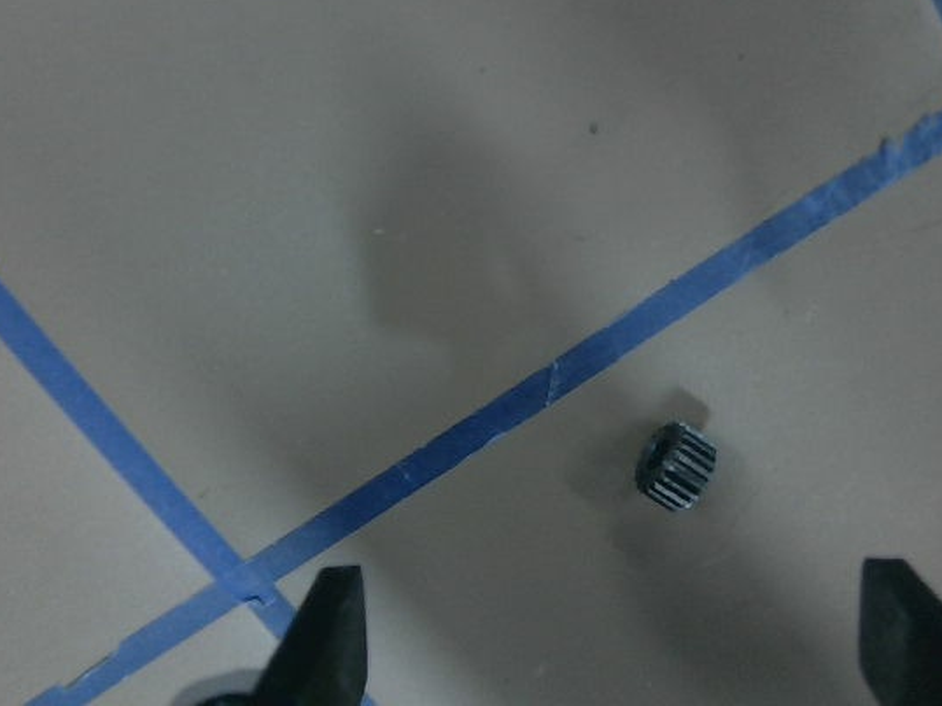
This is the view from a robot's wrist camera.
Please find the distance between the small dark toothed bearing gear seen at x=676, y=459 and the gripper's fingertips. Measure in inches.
Around 2.5 inches to the small dark toothed bearing gear seen at x=676, y=459.
